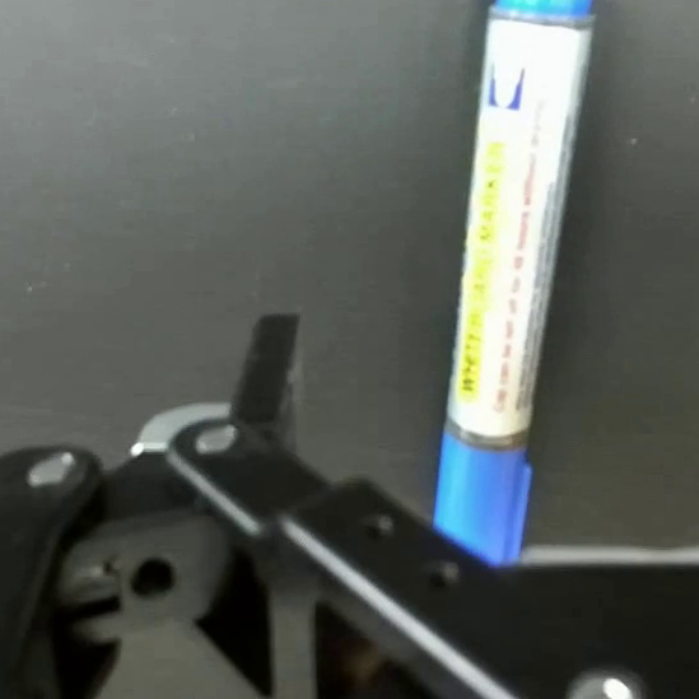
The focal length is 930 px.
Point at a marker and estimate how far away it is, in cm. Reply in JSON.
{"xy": [539, 28], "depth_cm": 16.2}
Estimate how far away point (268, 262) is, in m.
0.200
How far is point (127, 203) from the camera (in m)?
0.198
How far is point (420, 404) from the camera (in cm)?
21.0
